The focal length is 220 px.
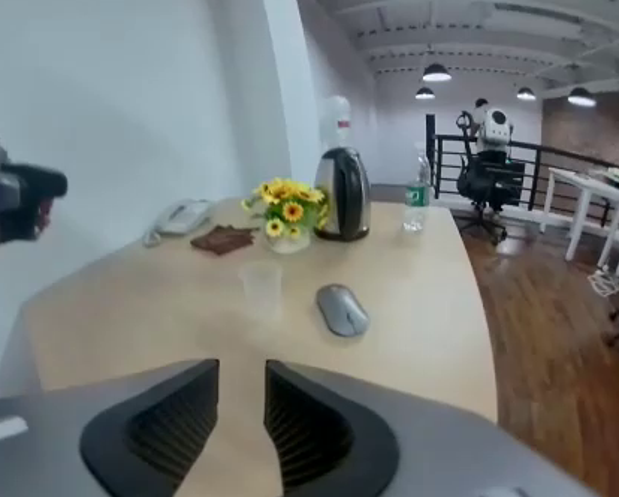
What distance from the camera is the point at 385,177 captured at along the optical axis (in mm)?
5523

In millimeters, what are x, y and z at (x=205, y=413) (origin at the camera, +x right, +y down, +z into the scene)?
(-39, 69, 73)

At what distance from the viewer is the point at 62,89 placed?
0.34m

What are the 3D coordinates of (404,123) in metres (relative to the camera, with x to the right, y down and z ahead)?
(2.336, -2.865, 5.005)

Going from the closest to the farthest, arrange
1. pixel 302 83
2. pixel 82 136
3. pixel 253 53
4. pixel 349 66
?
1. pixel 82 136
2. pixel 253 53
3. pixel 302 83
4. pixel 349 66

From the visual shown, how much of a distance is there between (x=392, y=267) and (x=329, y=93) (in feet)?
10.88

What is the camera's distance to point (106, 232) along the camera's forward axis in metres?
0.58

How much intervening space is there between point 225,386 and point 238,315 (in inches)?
5.25

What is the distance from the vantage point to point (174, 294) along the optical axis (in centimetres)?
39.5

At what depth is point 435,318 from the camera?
0.34 metres

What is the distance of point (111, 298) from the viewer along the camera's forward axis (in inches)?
14.47

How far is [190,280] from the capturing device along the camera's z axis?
441 mm

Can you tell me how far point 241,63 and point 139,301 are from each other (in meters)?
1.34

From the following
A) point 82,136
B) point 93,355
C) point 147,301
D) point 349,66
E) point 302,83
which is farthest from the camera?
point 349,66

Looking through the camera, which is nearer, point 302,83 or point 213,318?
point 213,318

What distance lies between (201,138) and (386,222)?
891 mm

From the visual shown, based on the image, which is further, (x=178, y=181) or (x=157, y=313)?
(x=178, y=181)

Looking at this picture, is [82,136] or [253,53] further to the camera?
[253,53]

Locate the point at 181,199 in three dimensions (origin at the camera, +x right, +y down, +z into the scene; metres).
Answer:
(-0.519, -0.209, 0.820)

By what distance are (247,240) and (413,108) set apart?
5922 mm

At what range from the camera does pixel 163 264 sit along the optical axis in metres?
0.51

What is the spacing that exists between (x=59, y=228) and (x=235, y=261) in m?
0.60

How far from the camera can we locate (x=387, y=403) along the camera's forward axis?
73 mm
